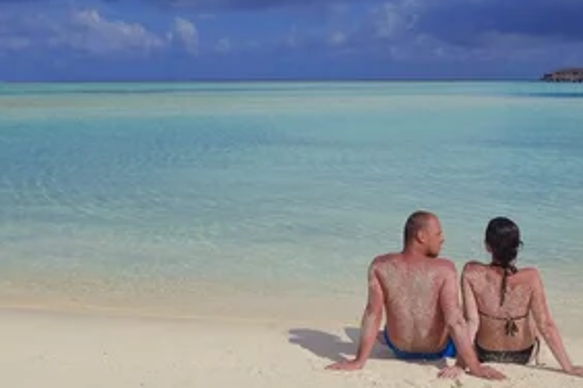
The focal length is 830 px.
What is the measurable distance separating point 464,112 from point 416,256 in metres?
44.0

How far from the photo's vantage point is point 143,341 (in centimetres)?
595

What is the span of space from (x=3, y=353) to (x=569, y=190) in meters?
11.2

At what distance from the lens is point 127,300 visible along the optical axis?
799 centimetres

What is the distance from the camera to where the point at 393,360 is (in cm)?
534

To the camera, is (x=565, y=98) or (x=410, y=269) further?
(x=565, y=98)

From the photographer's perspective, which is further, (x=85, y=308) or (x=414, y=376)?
(x=85, y=308)

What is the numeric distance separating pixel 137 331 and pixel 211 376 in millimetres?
1395

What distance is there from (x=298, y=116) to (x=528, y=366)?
1505 inches

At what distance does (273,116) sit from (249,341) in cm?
3738

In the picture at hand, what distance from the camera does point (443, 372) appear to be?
4884 millimetres

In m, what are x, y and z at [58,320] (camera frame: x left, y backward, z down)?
(1.80, -6.74, 0.99)

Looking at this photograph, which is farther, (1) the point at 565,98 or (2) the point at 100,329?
(1) the point at 565,98

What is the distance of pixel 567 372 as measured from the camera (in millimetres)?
4987

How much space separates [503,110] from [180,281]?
4407cm

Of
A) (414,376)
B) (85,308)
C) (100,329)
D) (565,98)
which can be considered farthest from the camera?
(565,98)

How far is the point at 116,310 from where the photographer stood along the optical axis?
7.51 metres

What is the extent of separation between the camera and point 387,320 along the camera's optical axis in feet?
17.4

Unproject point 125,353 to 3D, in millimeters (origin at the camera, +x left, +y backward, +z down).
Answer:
(1078, -5613, 1051)

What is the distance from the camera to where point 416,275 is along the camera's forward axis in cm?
510

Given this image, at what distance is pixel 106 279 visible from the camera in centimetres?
875

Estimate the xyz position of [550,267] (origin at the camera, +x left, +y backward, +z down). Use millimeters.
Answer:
(-2791, -8717, 792)

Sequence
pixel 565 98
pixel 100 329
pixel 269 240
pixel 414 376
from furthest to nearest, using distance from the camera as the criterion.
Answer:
pixel 565 98
pixel 269 240
pixel 100 329
pixel 414 376
